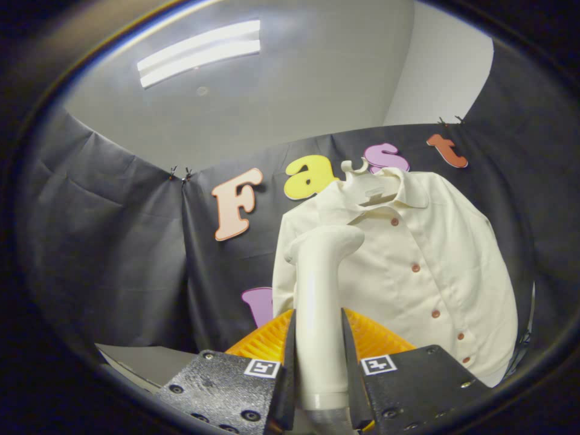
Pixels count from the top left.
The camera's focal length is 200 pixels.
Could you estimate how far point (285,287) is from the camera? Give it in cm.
30.1 cm.

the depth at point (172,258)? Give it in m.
0.690 m.

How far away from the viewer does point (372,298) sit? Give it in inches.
10.0 in.

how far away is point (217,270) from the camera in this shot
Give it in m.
0.720 m.

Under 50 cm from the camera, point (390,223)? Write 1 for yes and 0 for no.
1

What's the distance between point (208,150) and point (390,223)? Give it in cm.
208.3 cm.

